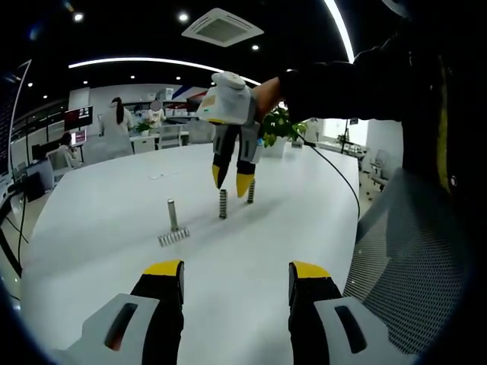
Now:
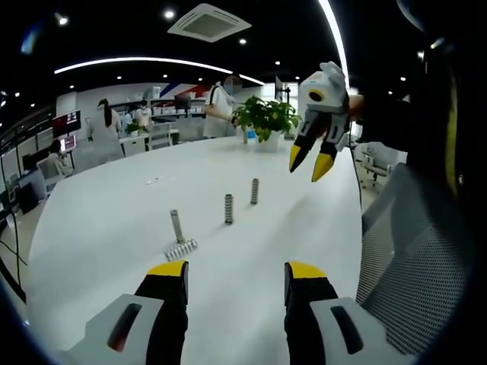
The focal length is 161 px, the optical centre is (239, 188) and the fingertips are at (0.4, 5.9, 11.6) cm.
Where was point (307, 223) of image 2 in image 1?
[305, 223]
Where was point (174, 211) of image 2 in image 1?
[171, 199]
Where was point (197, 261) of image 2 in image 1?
[191, 252]
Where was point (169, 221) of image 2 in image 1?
[166, 210]
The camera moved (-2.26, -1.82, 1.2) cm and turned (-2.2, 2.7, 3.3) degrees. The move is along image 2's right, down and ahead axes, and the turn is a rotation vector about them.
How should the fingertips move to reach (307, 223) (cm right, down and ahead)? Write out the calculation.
Match in image 1: (305, 223)
Lens distortion: too large to triangulate
Estimated depth ≈ 29.3 cm
Right of the camera ≈ 13.4 cm
Down from the camera ≈ 6.8 cm
From the fingertips = (right, down, depth) - fingertips = (13.4, 6.8, 29.3) - (0.4, 5.9, 11.6) = (13.0, 0.9, 17.7) cm
Would closing now pinch that exact spot? no
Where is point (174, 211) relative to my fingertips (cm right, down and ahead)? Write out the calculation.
Match in image 1: (171, 199)
Lens distortion: small
Corrected for the turn = (171, 199) rotated by (2.2, -2.7, -3.3) degrees = (163, 197)
Shift in y = 197 - 211 = -14 px
Pixels from centre = 197 - 188 = 9 px
Depth = (focal length × move down - pixels from centre × move ahead) / shift = (161 × (-1.82) - 9 × 1.2) / (-14) = (-293.02 - 10.8) / (-14) = -303.82 / (-14) = 21.7 cm
Right of the camera ≈ -9.4 cm
Down from the camera ≈ 3.2 cm
From the fingertips = (right, down, depth) - fingertips = (-9.4, 3.2, 21.7) - (0.4, 5.9, 11.6) = (-9.8, -2.7, 10.1) cm
Would closing now pinch that exact spot? no
